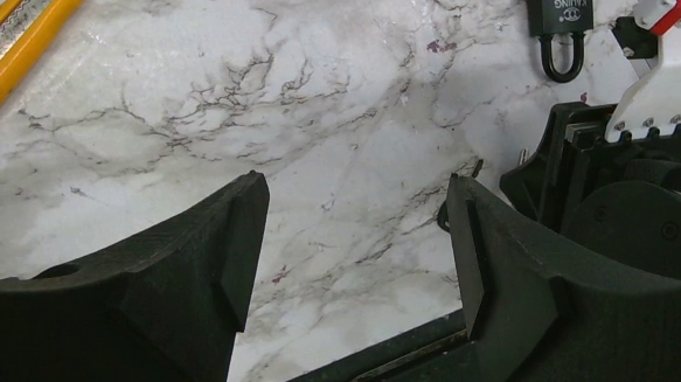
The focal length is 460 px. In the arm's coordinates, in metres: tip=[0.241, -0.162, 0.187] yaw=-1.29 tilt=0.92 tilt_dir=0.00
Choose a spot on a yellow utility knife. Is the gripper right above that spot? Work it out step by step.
Yellow utility knife: at (35, 12)
Spot straight below the gripper: (280, 154)
Error right in the picture ≈ -0.138 m
Error up in the picture ≈ 0.082 m
Picture right, in the arm's axes = (cos(yaw), sin(yaw)) = (cos(-1.29), sin(-1.29)) = (0.277, -0.961)
Picture up, in the arm's axes = (-sin(yaw), cos(yaw)) = (0.961, 0.277)
Move = error right · picture right + error up · picture up = -0.138 · (0.277, -0.961) + 0.082 · (0.961, 0.277) = (0.041, 0.155) m
Goal = tip + move = (0.241, -0.162) + (0.041, 0.155) = (0.282, -0.007) m
Distance to move = √(0.041² + 0.155²) = 0.160 m
Lined up (within 0.02 m)? 0.160 ≥ 0.02, so no
